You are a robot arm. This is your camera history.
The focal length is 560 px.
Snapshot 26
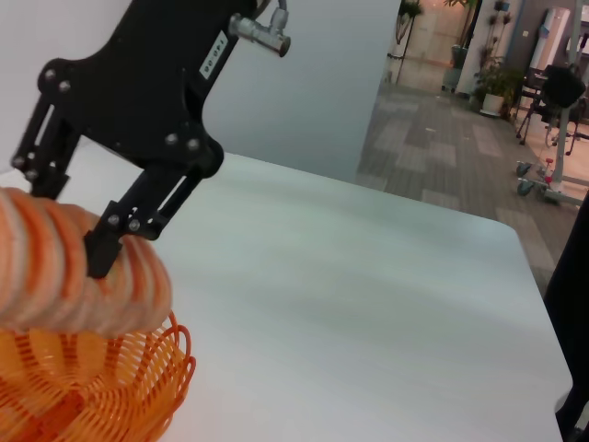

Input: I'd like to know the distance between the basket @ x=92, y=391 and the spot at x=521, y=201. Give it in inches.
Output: 124
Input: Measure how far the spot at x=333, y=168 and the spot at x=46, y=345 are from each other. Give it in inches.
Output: 27
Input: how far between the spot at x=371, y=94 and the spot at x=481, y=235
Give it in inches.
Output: 13
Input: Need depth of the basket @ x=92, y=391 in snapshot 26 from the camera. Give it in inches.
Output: 14
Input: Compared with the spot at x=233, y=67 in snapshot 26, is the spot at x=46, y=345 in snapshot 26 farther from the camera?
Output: no
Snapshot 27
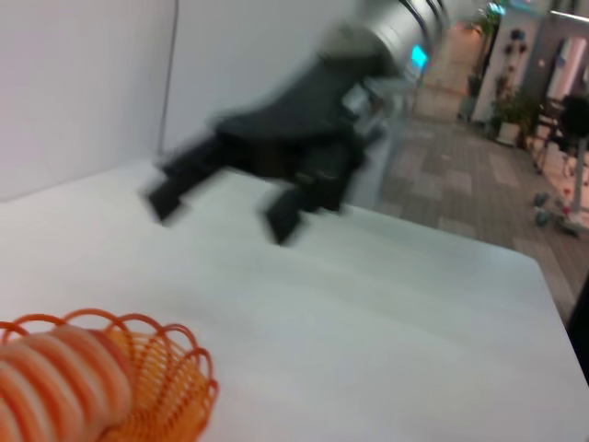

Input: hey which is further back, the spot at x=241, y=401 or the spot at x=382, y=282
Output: spot at x=382, y=282
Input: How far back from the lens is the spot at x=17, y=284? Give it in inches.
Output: 18
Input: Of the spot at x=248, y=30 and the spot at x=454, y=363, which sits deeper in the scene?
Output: spot at x=248, y=30
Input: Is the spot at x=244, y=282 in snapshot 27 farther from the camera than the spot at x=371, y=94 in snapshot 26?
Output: no
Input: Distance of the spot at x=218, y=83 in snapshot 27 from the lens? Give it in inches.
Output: 34
